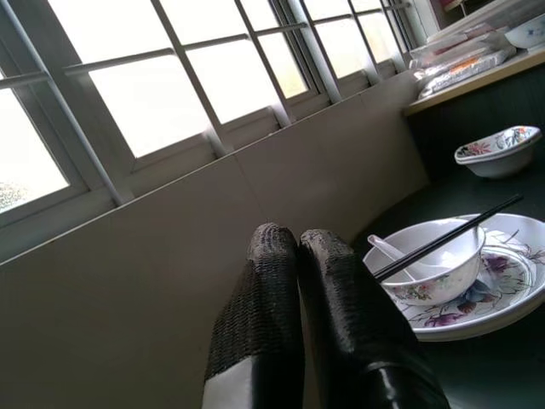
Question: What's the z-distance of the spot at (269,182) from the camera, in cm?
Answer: 54.9

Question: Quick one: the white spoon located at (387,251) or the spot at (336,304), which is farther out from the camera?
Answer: white spoon located at (387,251)

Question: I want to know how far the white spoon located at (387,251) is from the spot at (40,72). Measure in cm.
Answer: 49.0

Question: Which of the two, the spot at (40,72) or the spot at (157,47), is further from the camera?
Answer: spot at (157,47)

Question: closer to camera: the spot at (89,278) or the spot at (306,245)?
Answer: spot at (306,245)

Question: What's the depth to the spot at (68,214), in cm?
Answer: 44.2

